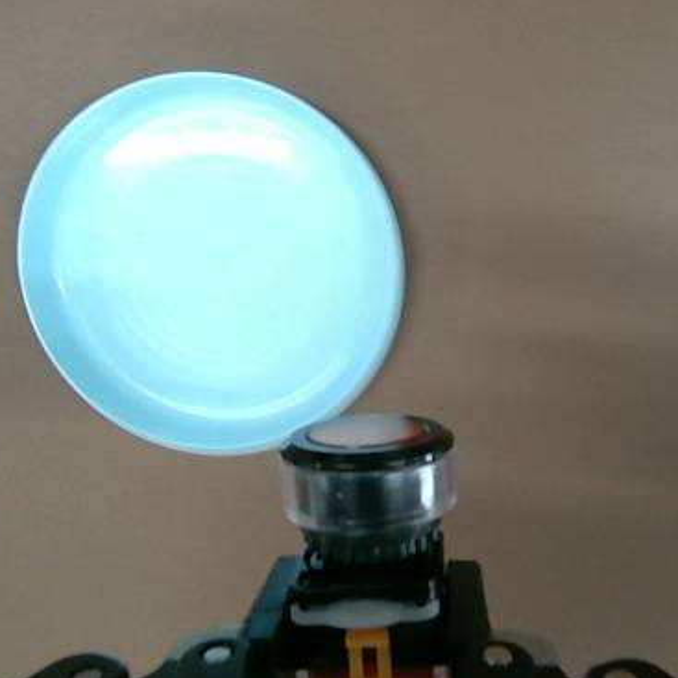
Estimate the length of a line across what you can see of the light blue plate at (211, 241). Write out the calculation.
True size: about 18.5 cm
Edge pixels: (44, 348), (374, 173)
Apparent size = sqrt((374 - 44)^2 + (348 - 173)^2) = 374 px
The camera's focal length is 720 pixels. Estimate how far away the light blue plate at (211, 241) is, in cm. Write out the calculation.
Depth = focal length * true size / apparent size = 720 * 18.5 / 374 = 35.6 cm
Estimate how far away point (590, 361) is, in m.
0.385
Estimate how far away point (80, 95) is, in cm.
34.4
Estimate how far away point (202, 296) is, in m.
0.362
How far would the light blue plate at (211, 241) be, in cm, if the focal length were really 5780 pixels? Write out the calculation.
Depth = focal length * true size / apparent size = 5780 * 18.5 / 374 = 285.9 cm
